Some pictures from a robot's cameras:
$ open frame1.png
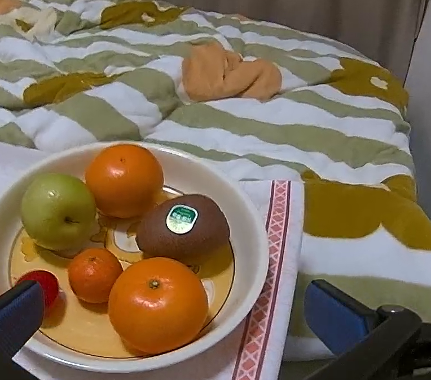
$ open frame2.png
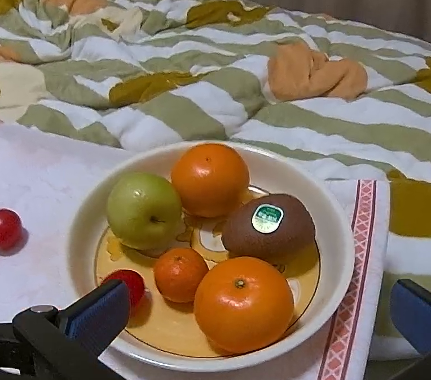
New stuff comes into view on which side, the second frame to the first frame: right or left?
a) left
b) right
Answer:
b) right
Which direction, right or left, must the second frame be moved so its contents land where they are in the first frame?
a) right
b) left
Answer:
b) left
